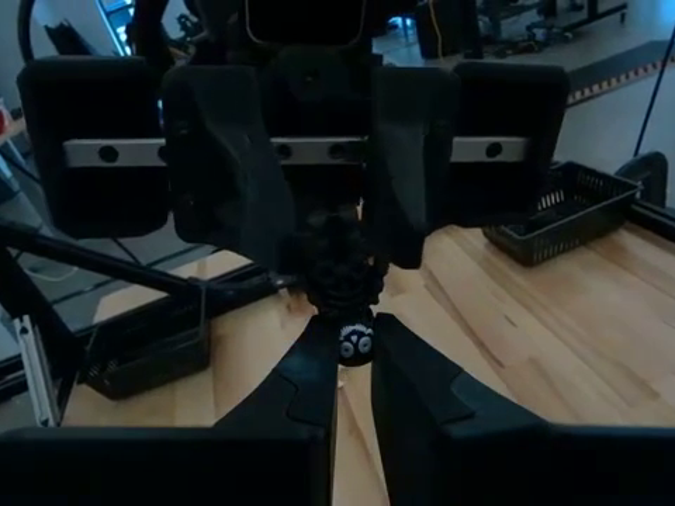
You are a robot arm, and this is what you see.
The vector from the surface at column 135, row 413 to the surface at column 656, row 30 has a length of 4.875m.
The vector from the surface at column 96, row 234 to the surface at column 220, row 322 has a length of 0.465m.
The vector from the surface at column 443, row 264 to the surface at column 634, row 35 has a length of 4.493m.
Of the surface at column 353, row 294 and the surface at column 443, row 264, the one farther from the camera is the surface at column 443, row 264.
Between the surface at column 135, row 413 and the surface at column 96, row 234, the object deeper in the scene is the surface at column 135, row 413.
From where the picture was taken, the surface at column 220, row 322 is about 0.608m away.
